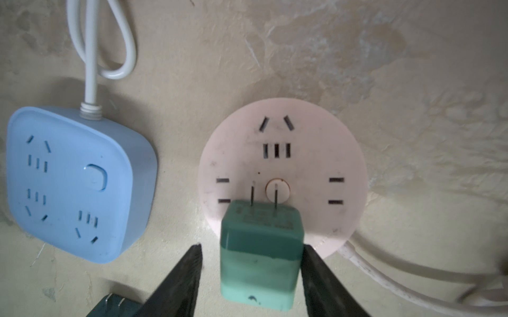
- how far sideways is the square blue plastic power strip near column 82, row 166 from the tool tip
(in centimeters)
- Roughly 11.4 centimeters left for the square blue plastic power strip near column 82, row 166.
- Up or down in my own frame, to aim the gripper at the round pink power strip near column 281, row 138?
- In the tool frame, pointing straight at the round pink power strip near column 281, row 138 requires the gripper to move up.
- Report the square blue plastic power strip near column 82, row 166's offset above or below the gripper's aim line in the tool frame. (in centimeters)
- In the gripper's own frame, the vertical correction needed to align with the square blue plastic power strip near column 82, row 166 is 2.9 centimeters up.
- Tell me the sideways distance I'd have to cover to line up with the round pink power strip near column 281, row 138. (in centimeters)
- Something like 1.6 centimeters right.
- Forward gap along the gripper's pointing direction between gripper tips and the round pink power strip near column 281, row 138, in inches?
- 1.3 inches.
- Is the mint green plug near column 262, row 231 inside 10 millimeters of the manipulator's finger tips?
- No.
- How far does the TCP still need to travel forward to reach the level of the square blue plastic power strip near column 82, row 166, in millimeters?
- Estimated 40 millimeters.
